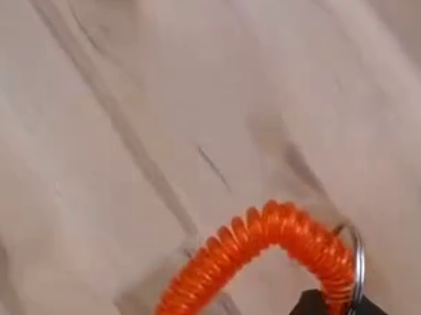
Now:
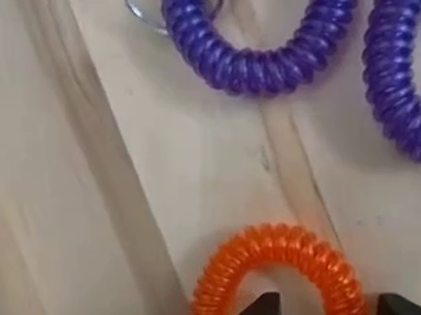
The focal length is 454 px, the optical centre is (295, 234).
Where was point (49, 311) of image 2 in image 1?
out of view
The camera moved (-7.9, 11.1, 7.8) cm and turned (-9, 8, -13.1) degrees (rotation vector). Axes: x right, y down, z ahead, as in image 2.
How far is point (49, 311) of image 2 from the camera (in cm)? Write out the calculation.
In image 1: out of view, so can't triangulate
Depth ≈ 11.1 cm
